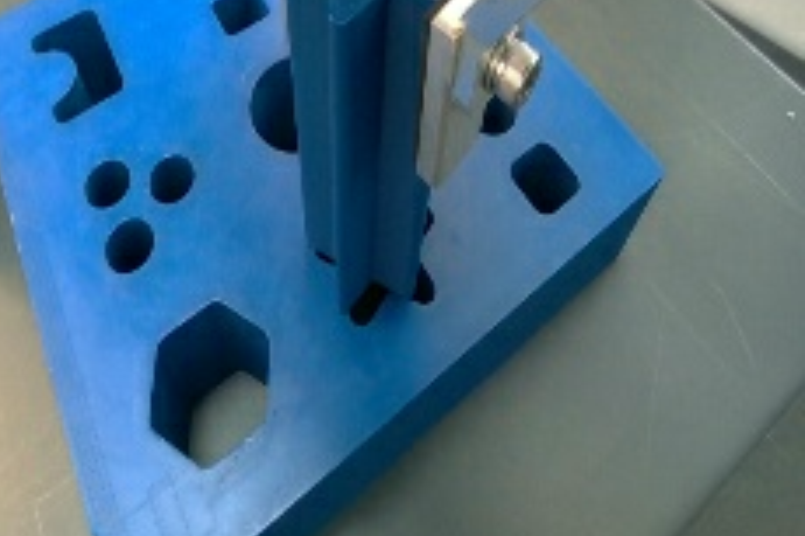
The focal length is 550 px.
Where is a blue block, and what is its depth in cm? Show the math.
Position in the image: (127, 103)
Endpoints: (30, 0), (418, 433)
Apparent span = √((418 − 30)² + (433 − 0)²) = 581 px
Actual span ≈ 23.8 cm
Distance from the camera = focal length × actual span ÷ apparent span = 550 × 23.8 ÷ 581 = 22.5 cm
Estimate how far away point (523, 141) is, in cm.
22.4
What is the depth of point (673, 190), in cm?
27.2
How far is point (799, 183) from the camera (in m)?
0.273
